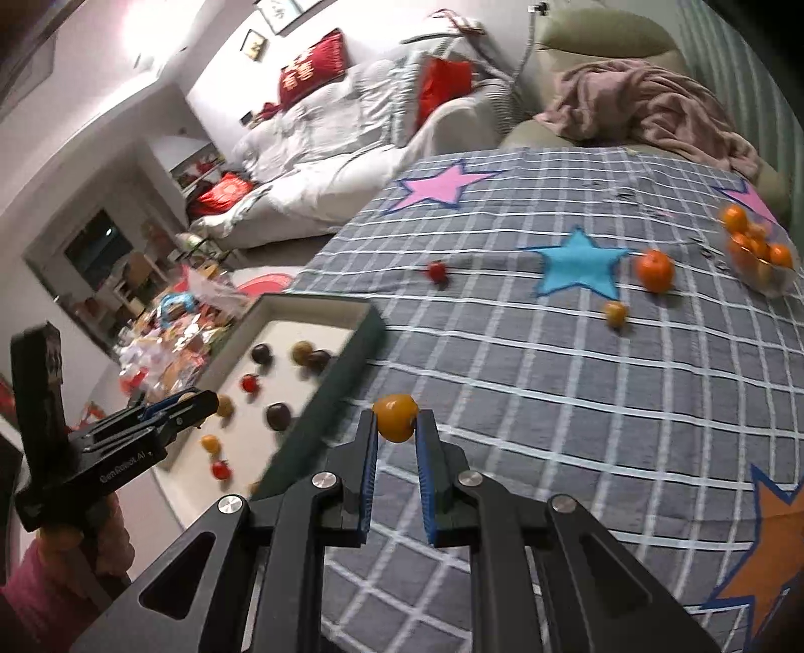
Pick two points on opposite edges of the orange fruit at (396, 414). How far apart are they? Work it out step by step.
True span ~ 2.0 cm
Edges: (391, 395), (404, 440)
Apparent span = sqrt((404 - 391)**2 + (440 - 395)**2) = 47 px
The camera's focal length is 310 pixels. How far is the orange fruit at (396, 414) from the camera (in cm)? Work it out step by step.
Distance = focal length * true span / apparent span = 310 * 2.0 / 47 = 13.2 cm
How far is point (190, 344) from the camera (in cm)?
67.1
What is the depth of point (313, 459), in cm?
24.5
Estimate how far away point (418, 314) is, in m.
0.308
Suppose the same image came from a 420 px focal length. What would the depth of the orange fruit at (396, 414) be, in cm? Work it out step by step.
Distance = focal length * true span / apparent span = 420 * 2.0 / 47 = 17.9 cm
